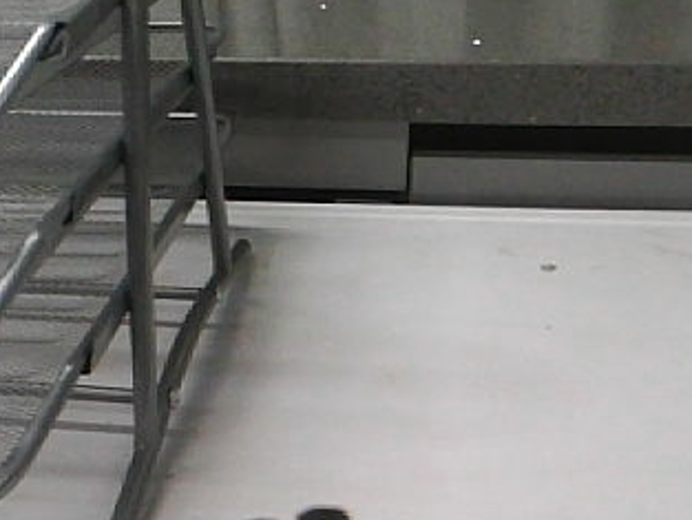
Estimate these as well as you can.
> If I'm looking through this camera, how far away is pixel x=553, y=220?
674 mm
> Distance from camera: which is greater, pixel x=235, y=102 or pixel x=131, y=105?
Pixel x=235, y=102
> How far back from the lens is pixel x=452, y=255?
629 mm
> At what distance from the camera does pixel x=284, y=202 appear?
707 mm
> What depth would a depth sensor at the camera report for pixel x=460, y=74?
664 mm
